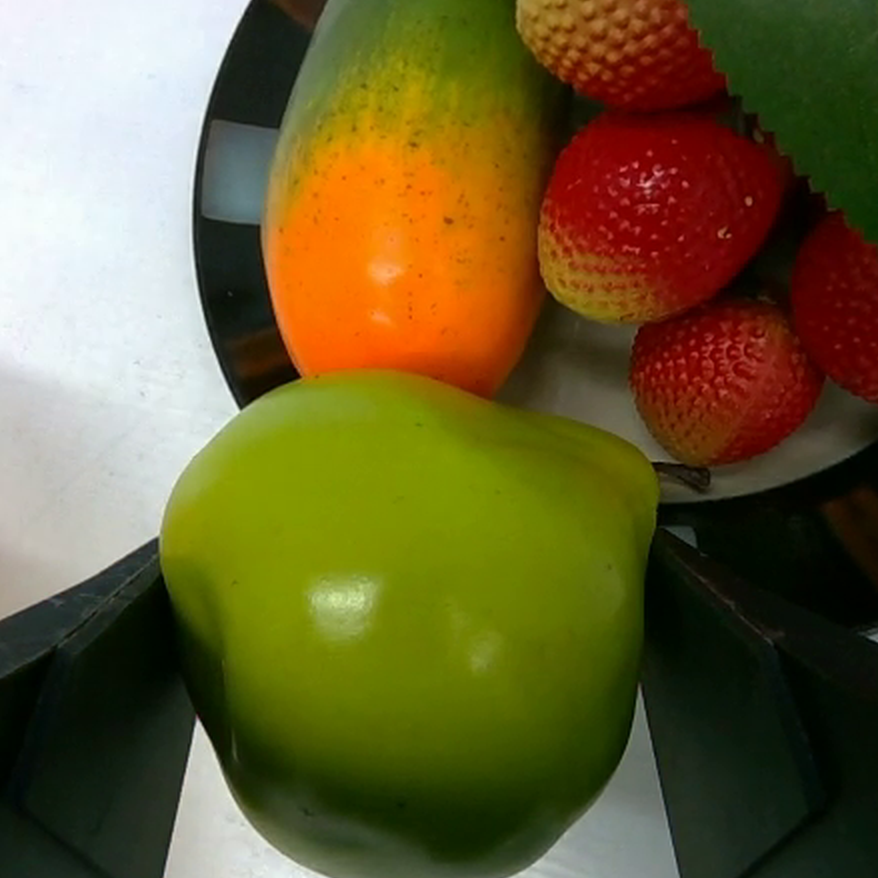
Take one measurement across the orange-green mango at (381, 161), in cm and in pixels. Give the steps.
Actual size ≈ 5.3 cm
Endpoints: (277, 150), (545, 179)
Apparent size = √((545 - 277)² + (179 - 150)²) = 270 px
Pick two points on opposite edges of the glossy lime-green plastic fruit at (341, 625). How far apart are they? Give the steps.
Actual size ≈ 6.5 cm
Endpoints: (173, 608), (641, 657)
Apparent size = √((641 - 173)² + (657 - 608)²) = 471 px
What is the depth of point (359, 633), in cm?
9.2
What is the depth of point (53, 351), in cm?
22.8
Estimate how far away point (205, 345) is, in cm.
21.5
